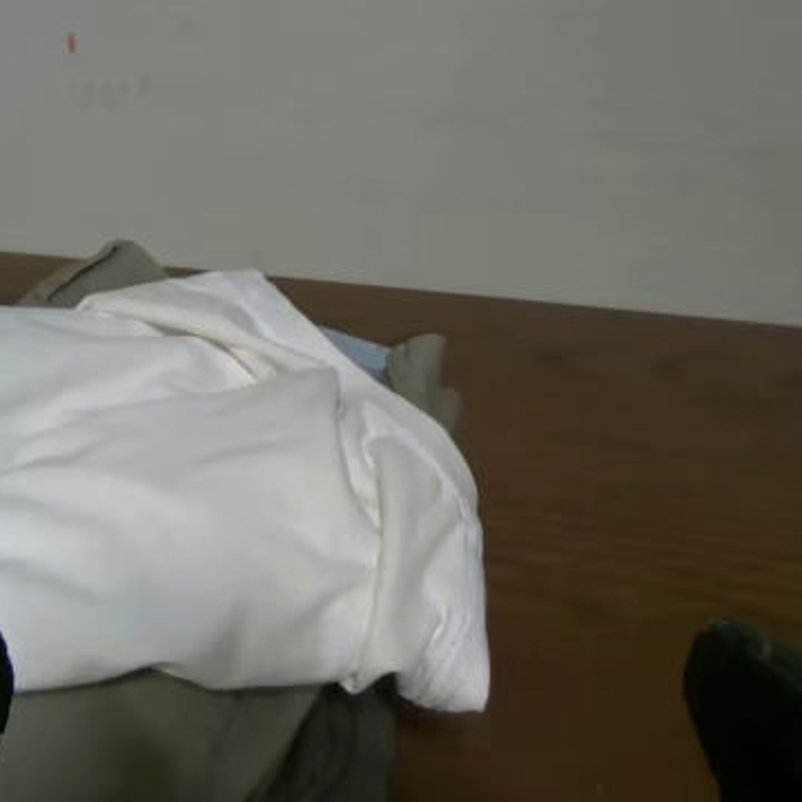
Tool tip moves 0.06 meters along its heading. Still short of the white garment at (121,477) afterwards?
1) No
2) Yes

2) Yes

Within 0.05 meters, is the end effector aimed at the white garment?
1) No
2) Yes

1) No

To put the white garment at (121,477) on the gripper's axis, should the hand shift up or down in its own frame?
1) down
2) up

1) down

